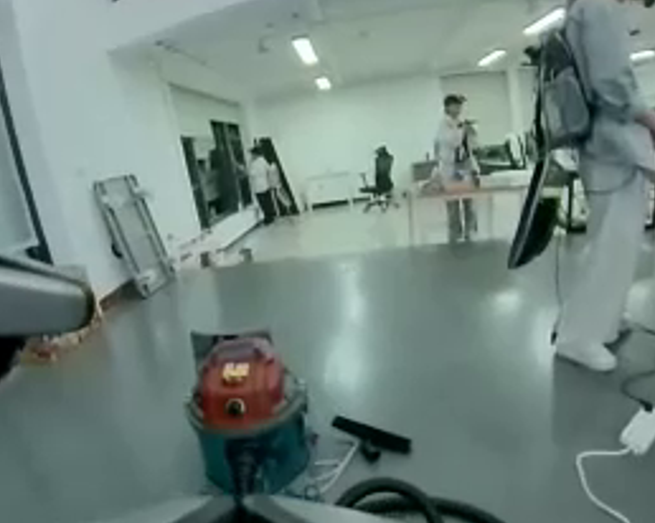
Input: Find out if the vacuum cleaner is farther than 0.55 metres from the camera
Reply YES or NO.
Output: YES.
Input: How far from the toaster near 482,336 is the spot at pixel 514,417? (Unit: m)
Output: I can't see the toaster here.
